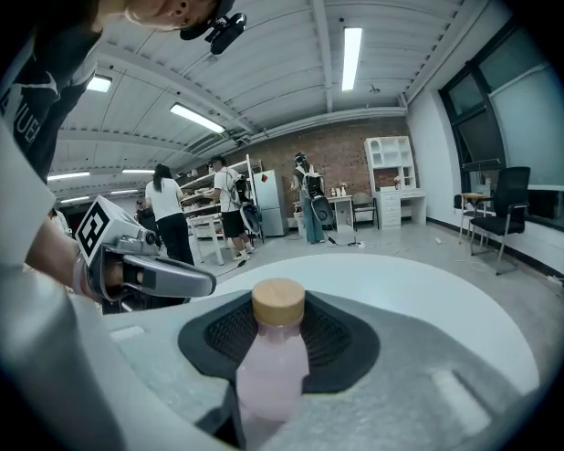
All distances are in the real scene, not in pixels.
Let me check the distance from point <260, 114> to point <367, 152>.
259 centimetres
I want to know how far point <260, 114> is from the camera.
267 centimetres
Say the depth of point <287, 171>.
340 centimetres
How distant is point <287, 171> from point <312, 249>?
220 centimetres
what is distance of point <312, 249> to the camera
217 centimetres
